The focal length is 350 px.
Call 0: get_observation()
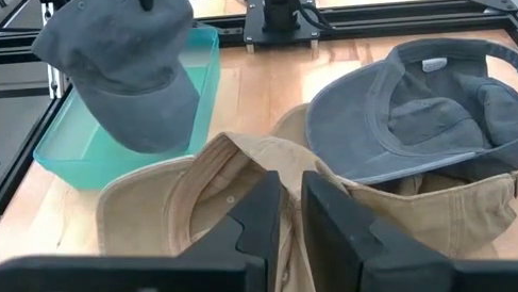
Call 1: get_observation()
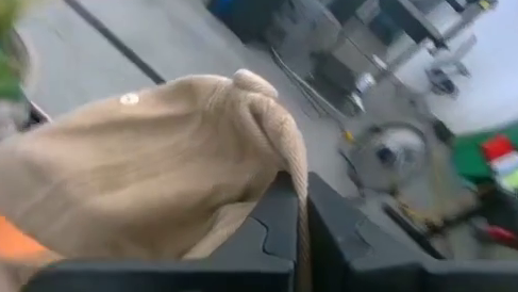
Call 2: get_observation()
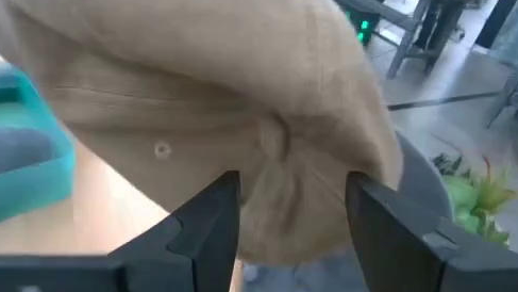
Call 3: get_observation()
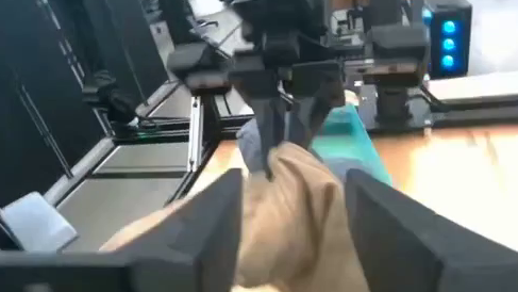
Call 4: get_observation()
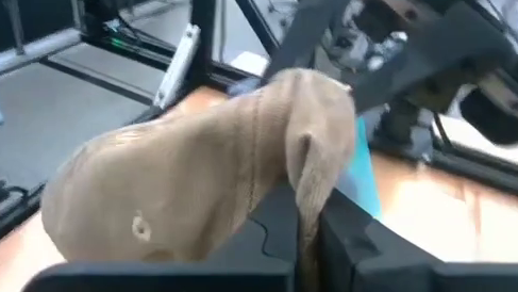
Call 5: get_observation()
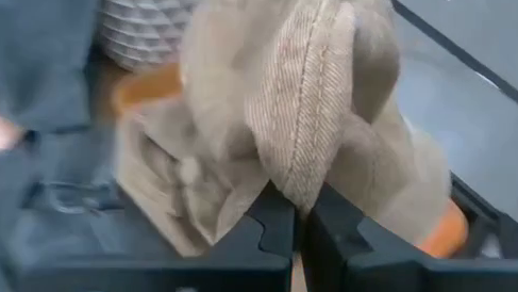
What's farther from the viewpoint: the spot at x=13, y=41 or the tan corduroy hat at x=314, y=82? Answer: spot at x=13, y=41
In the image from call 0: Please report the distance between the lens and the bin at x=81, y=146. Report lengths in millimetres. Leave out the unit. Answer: 480
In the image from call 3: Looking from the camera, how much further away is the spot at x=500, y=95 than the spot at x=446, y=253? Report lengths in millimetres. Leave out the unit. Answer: 539
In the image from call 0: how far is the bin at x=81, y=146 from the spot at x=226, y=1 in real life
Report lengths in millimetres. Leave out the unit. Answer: 422
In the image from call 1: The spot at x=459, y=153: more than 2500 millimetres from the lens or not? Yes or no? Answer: yes
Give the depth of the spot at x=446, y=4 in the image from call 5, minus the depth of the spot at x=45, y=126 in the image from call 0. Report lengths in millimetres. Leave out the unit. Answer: 1252
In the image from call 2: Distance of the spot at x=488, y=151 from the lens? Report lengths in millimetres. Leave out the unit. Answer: 2474
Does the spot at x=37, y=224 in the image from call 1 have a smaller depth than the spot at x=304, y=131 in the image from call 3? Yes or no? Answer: yes
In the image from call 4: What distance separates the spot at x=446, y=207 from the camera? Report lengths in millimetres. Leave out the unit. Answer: 493
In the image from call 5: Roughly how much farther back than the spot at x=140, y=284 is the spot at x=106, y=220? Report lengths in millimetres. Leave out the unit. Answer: 189
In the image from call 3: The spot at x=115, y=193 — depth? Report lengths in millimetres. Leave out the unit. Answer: 2203
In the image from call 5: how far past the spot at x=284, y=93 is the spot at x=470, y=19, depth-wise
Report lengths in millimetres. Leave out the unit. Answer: 1673
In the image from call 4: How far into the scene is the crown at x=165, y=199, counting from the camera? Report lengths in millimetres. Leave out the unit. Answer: 115
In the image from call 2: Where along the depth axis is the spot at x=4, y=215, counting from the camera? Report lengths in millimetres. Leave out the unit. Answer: 372
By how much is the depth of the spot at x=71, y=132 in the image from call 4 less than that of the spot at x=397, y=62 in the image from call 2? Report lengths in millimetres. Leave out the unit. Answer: 1459
